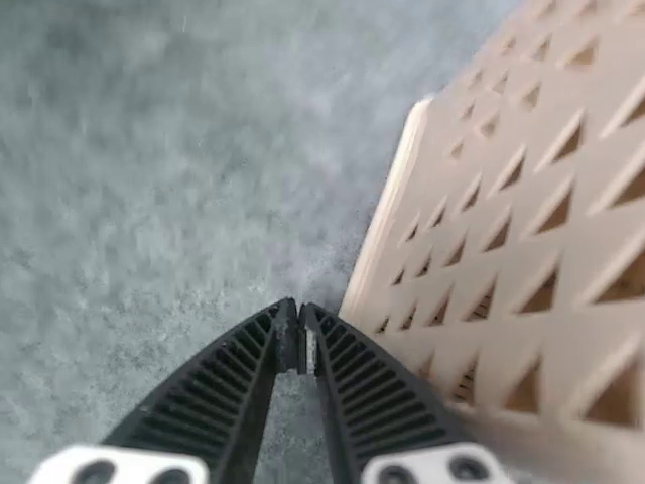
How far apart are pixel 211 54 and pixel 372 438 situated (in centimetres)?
15.5

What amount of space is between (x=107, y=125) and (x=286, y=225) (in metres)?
0.071

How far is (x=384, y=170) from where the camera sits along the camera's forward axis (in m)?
0.189

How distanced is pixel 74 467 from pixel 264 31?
17.1 centimetres

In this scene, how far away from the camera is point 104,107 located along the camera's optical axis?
0.525 feet

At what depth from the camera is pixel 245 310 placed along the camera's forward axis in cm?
15.7

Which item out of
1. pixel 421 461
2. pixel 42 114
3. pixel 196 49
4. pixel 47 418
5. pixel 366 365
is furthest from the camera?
pixel 196 49

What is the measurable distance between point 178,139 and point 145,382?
8.4cm

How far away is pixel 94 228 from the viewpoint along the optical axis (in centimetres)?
14.9

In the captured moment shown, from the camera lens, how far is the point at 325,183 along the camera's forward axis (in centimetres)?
17.9

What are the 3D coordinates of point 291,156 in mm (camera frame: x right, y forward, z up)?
(-16, 178, 34)

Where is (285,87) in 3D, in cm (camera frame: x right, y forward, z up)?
(-1.9, 18.5, 6.3)

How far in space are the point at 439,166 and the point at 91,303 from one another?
11.9 centimetres

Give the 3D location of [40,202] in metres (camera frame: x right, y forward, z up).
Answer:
(-0.093, 0.146, 0.013)

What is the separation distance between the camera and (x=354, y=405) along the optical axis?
0.303 ft

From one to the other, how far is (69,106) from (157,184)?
0.040 m

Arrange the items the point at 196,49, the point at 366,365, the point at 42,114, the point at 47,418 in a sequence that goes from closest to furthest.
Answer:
the point at 366,365 → the point at 47,418 → the point at 42,114 → the point at 196,49

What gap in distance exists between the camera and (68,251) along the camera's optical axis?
14.4 centimetres

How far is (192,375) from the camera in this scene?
0.321 feet

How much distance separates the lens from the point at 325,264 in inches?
6.70

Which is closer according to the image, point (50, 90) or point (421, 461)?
point (421, 461)

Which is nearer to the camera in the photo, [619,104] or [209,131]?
[619,104]

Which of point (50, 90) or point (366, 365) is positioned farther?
point (50, 90)
